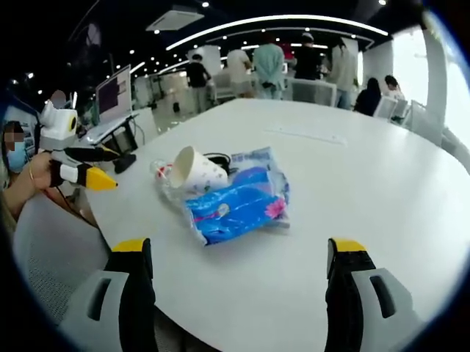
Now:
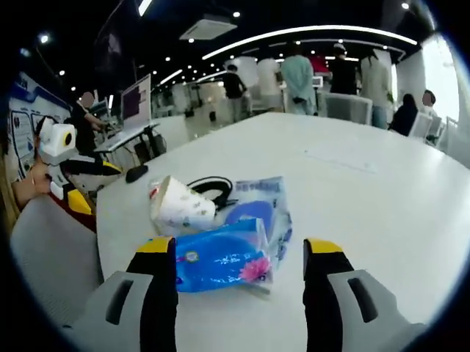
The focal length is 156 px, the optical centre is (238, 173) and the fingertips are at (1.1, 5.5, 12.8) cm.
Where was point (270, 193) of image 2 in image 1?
[263, 161]
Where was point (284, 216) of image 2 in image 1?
[279, 175]
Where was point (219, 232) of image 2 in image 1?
[241, 185]
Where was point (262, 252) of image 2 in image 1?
[276, 196]
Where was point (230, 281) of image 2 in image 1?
[260, 221]
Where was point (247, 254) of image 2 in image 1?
[267, 198]
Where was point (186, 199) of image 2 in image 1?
[206, 164]
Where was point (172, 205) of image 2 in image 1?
[197, 171]
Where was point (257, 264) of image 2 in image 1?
[276, 204]
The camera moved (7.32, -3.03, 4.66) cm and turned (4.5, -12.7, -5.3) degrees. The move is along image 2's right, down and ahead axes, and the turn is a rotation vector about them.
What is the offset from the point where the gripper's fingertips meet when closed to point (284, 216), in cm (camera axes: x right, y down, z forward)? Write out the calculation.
Match in image 1: (279, 175)
Lens distortion: small
Without the rotation = (279, 175) rotated by (-4.5, 12.7, 5.3) degrees = (318, 194)
Shift in x = 318 − 284 = 34 px
Pixels from centre = 318 − 238 = 80 px
Depth = (focal length × move right − pixels from centre × move ahead) / shift = (156 × 7.32 − 80 × 4.66) / 34 = (1141.92 − 372.8) / 34 = 769.12 / 34 = 22.6 cm
Right of the camera ≈ 7.1 cm
Down from the camera ≈ 6.7 cm
From the fingertips = (right, down, depth) − fingertips = (7.1, 6.7, 22.6) − (1.1, 5.5, 12.8) = (6.0, 1.2, 9.8) cm
Between the fingers? no
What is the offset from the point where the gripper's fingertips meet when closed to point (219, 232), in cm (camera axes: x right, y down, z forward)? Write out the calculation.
Match in image 1: (241, 185)
Lens distortion: small
Without the rotation = (241, 185) rotated by (-4.5, 12.7, 5.3) degrees = (275, 200)
Shift in x = 275 − 219 = 56 px
Pixels from centre = 275 − 238 = 37 px
Depth = (focal length × move right − pixels from centre × move ahead) / shift = (156 × 7.32 − 37 × 4.66) / 56 = (1141.92 − 172.42) / 56 = 969.5 / 56 = 17.3 cm
Right of the camera ≈ -2.2 cm
Down from the camera ≈ 7.0 cm
From the fingertips = (right, down, depth) − fingertips = (-2.2, 7.0, 17.3) − (1.1, 5.5, 12.8) = (-3.3, 1.5, 4.5) cm
Between the fingers? no
